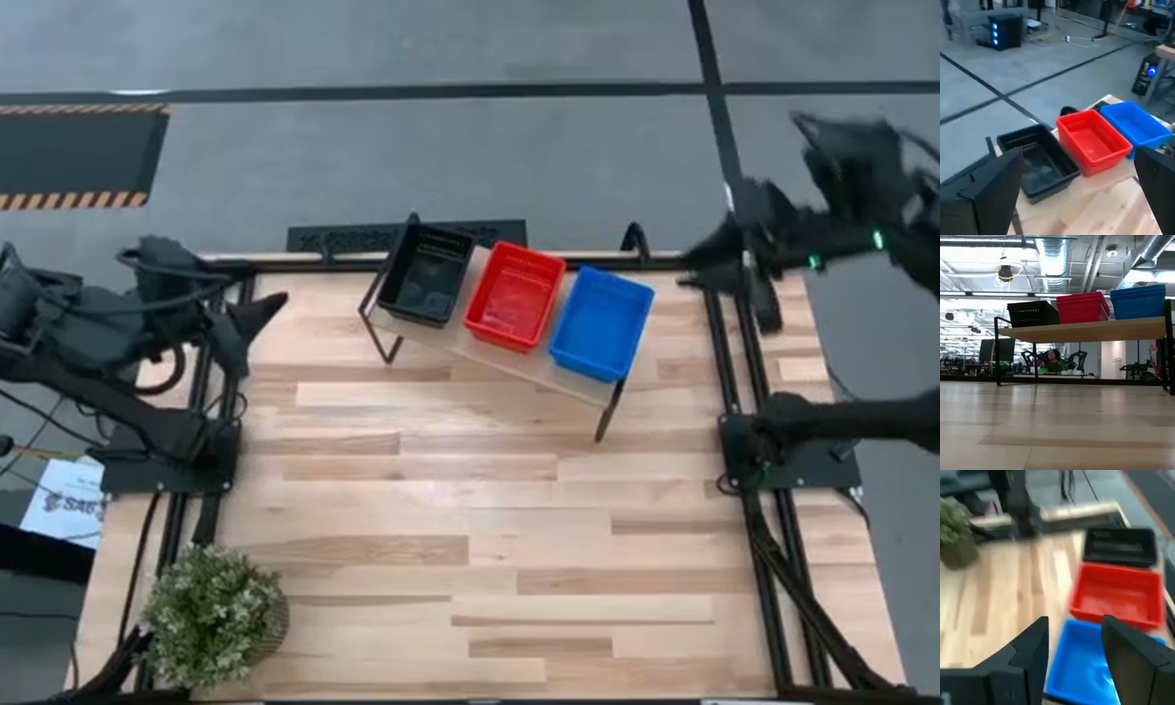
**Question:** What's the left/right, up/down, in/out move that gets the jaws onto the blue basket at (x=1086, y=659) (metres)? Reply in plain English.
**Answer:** Move the gripper 0.043 meters to the right, 0.182 meters down and 0.197 meters forward.

